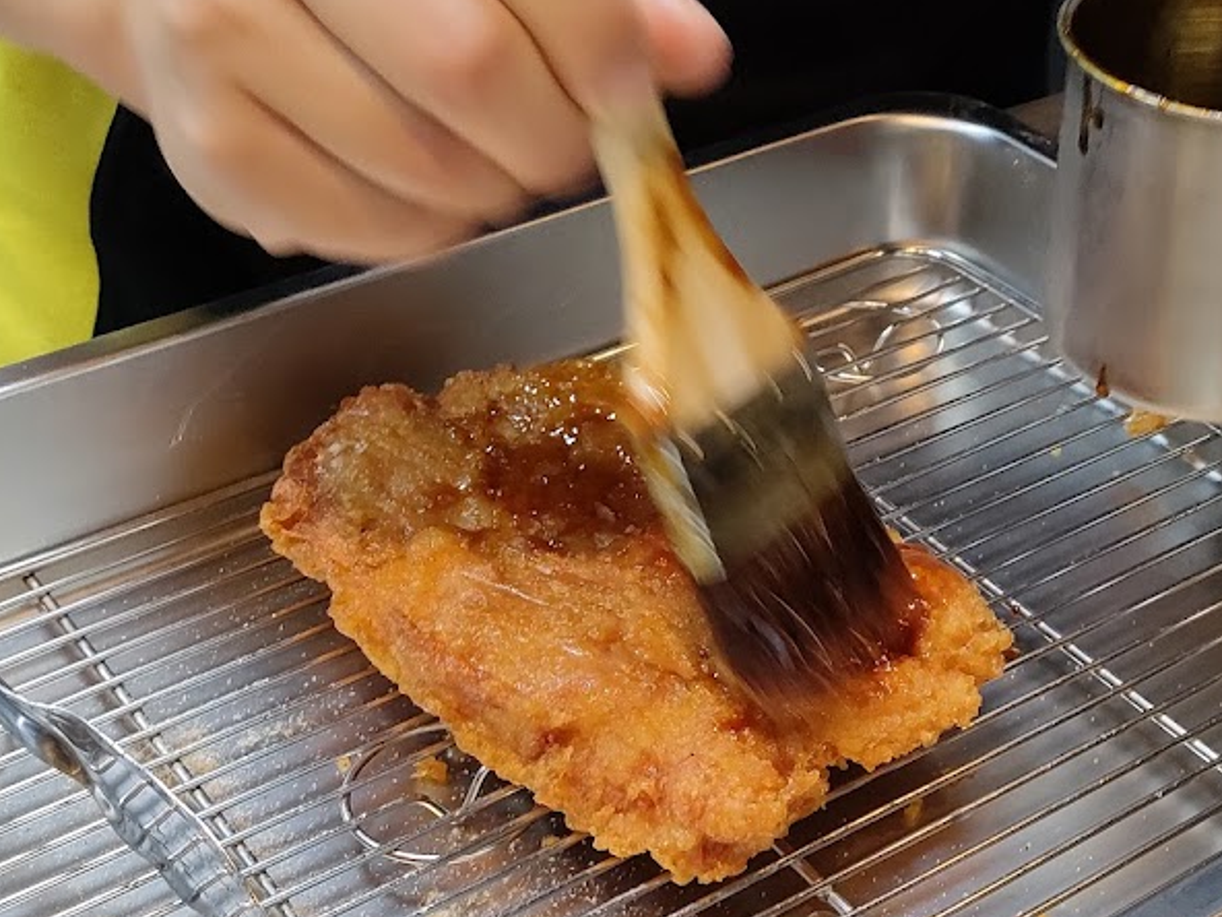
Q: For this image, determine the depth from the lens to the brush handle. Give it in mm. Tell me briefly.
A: Roughly 612 mm from the viewpoint.
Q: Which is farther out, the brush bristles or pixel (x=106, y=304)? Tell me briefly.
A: It would be pixel (x=106, y=304).
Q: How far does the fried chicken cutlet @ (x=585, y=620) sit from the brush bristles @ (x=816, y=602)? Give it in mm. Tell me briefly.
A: ~60 mm
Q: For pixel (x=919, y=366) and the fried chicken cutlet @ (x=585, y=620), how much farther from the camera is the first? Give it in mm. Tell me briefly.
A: It's 136 mm farther away.
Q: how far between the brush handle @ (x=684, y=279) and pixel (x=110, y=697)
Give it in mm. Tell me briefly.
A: Straight line: 191 mm.
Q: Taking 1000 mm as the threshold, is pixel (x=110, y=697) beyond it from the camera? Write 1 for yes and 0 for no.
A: 0
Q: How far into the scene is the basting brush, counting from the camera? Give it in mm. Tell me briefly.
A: About 623 mm.
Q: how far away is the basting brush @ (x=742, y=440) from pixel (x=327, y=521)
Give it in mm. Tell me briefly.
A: Around 126 mm, point to point.
